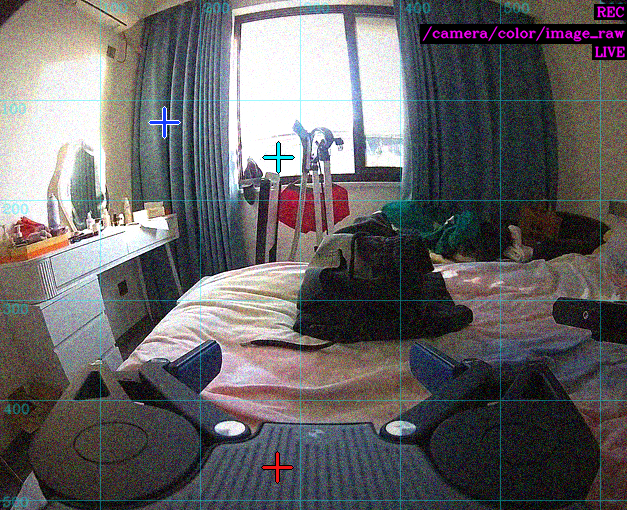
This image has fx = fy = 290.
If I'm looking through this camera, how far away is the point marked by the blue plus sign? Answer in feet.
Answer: 5.5
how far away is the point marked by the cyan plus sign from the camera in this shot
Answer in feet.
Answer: 6.5
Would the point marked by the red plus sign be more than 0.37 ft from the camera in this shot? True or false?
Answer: false
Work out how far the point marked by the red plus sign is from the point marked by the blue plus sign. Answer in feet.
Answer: 7.3
